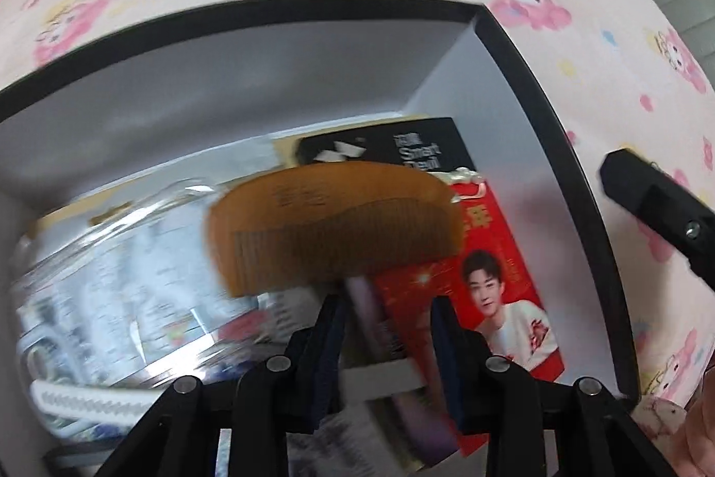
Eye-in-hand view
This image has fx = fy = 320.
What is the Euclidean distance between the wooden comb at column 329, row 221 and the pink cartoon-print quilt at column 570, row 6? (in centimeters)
The real-world distance between the wooden comb at column 329, row 221 and the pink cartoon-print quilt at column 570, row 6 is approximately 30.0 centimeters.
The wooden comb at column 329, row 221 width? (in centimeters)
The wooden comb at column 329, row 221 is approximately 4.9 centimeters in width.
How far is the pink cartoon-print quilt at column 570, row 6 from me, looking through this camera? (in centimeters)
The camera sees the pink cartoon-print quilt at column 570, row 6 at a depth of 21.6 centimeters.
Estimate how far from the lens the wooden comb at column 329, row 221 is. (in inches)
The estimated depth of the wooden comb at column 329, row 221 from the camera is 5.0 inches.
